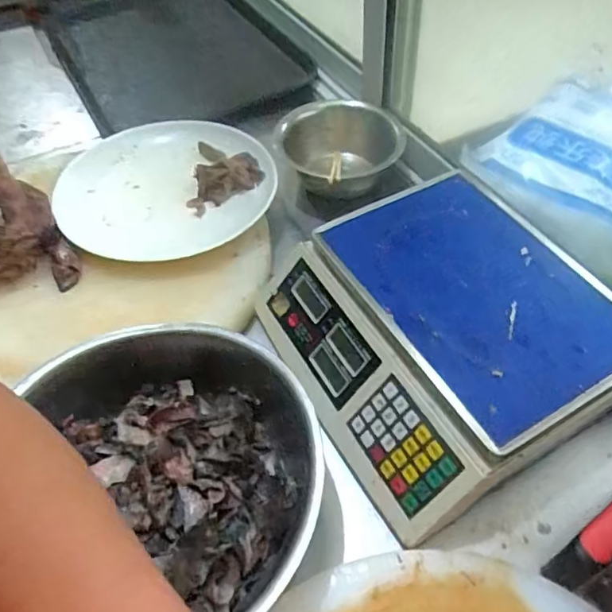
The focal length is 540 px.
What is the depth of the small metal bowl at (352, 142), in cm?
81.1
